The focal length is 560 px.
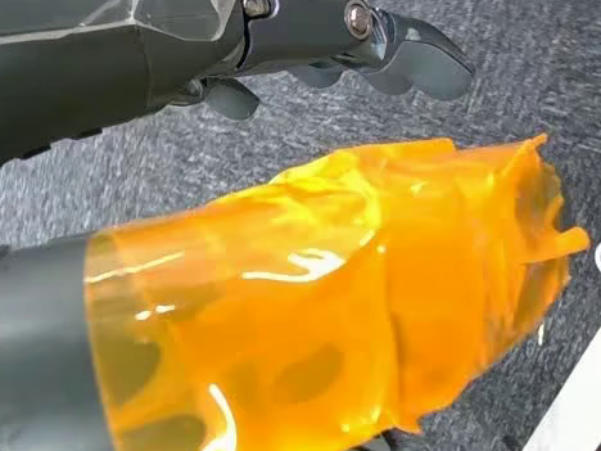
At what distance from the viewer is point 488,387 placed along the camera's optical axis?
0.651 metres

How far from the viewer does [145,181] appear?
32.75 inches

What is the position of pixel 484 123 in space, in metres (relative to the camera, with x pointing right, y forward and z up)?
(0.211, 0.629, 0.116)

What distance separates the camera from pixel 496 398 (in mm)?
649

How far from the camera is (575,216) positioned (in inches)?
23.39

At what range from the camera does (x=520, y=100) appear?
61.1 cm

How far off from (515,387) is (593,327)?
11.3cm

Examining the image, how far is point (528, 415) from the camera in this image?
0.635 metres

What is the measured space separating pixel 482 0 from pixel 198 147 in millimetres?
415

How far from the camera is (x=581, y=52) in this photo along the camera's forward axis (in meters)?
0.582

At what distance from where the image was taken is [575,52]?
58.4 centimetres

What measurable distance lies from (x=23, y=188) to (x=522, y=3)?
2.603ft

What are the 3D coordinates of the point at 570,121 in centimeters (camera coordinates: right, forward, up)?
(29.3, 59.1, 11.3)

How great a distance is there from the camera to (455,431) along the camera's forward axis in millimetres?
674

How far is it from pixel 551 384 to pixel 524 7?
42.4 cm

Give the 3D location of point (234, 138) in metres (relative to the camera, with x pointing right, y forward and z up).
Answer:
(-0.090, 0.767, 0.120)
